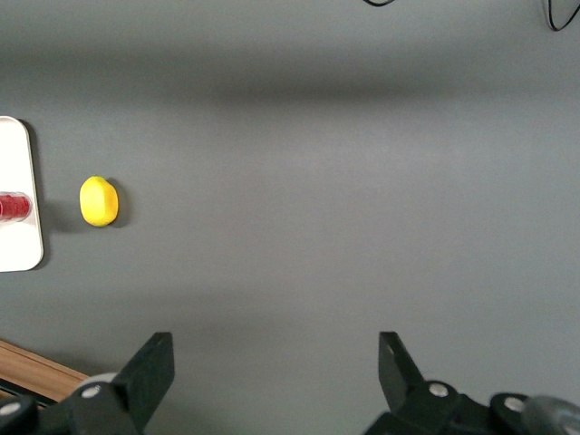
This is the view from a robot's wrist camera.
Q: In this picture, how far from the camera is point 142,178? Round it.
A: 58cm
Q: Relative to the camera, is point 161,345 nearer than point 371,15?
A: yep
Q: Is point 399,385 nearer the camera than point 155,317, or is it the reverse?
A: point 399,385
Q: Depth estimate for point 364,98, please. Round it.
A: 57cm
